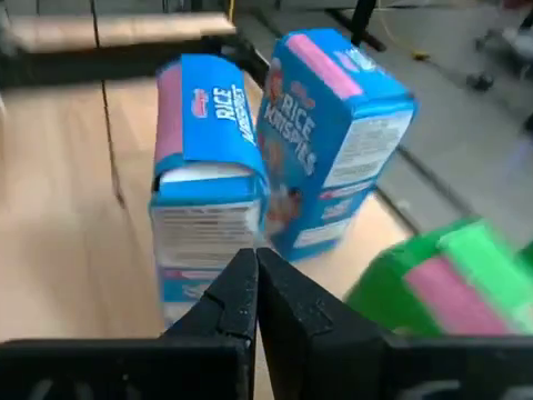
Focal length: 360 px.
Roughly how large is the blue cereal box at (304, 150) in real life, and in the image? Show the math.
True size ≈ 11.3 cm
Endpoints: (266, 218), (361, 52)
Apparent size = √((361 - 266)² + (218 - 52)²) = 191 px
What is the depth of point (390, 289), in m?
0.11
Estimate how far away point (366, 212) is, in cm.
28.2
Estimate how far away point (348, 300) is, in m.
0.13
